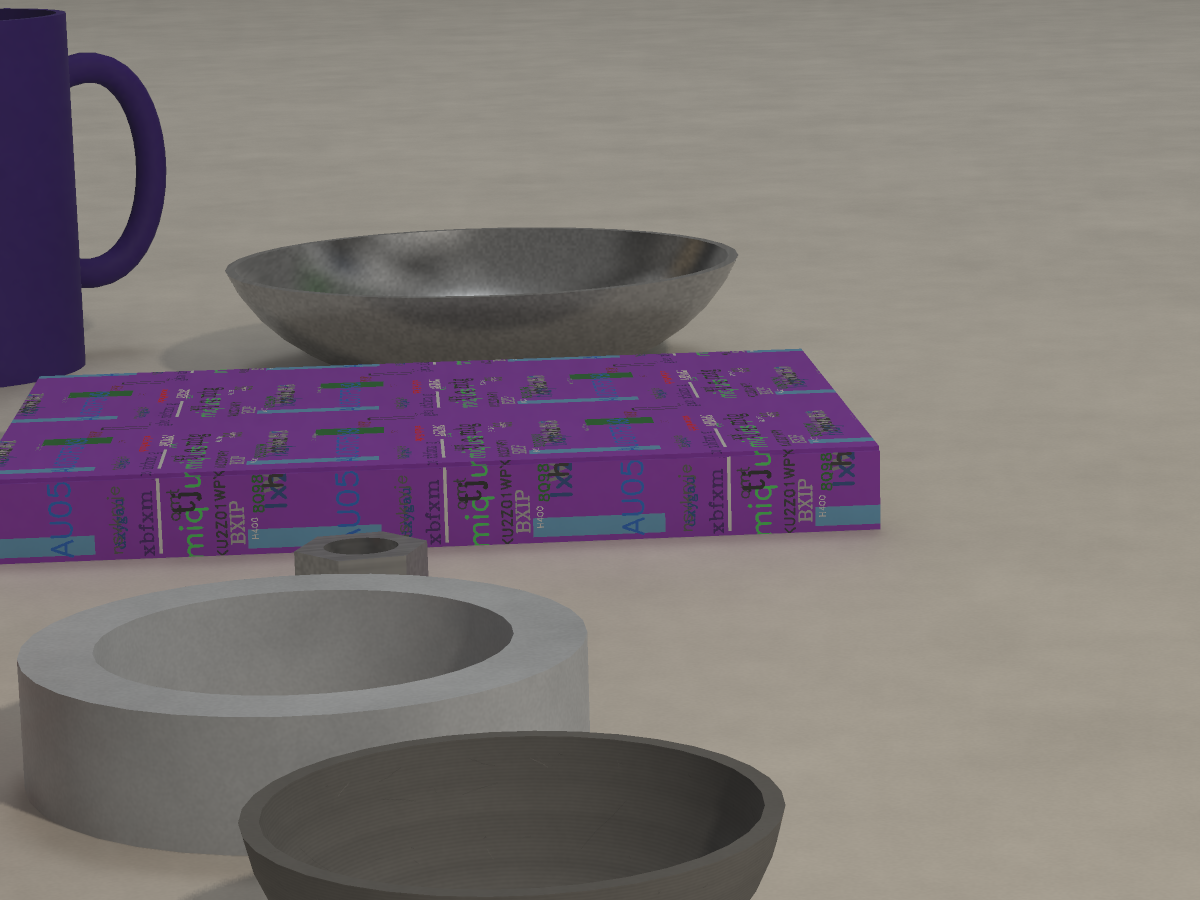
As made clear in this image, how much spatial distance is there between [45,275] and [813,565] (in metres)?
0.36

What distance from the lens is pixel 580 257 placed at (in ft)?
3.50

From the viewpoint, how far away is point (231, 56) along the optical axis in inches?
94.89

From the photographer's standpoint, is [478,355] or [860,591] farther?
[478,355]

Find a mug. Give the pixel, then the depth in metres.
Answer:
[49,193], 1.005 metres

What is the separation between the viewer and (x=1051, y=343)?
103.0 centimetres

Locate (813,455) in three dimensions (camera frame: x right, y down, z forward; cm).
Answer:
(5.1, 0.1, 76.6)

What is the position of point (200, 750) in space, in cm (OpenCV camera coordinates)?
(-6.7, 5.0, 53.6)

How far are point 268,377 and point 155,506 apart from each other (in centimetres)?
13.2

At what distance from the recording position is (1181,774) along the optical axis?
0.57 m

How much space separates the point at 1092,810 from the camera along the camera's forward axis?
55.1cm

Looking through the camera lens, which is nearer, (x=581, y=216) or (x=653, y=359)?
(x=653, y=359)

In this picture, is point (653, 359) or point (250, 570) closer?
point (250, 570)

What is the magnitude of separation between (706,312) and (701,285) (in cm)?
14.9

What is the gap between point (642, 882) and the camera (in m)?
0.44

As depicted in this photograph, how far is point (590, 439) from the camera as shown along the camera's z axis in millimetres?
785

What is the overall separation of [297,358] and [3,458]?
26.5 cm

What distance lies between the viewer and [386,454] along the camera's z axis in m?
0.77
